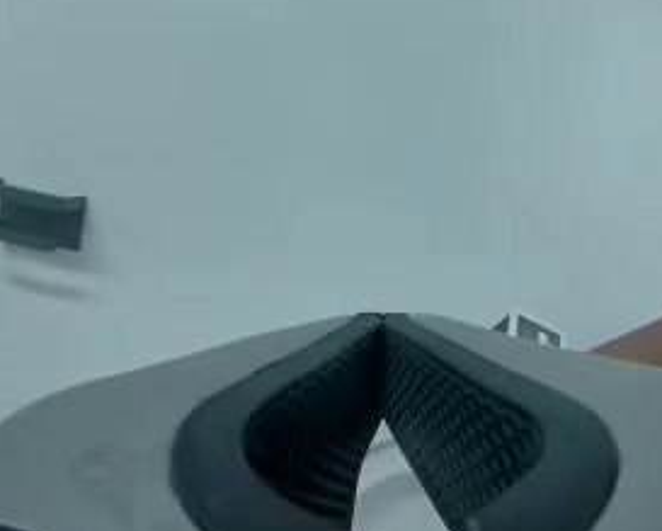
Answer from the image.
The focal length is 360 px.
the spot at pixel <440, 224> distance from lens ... 72.3 centimeters.
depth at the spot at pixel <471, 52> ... 66.7 centimeters.
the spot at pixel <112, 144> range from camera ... 56.5 centimeters.
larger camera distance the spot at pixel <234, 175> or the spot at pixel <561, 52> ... The spot at pixel <561, 52>.
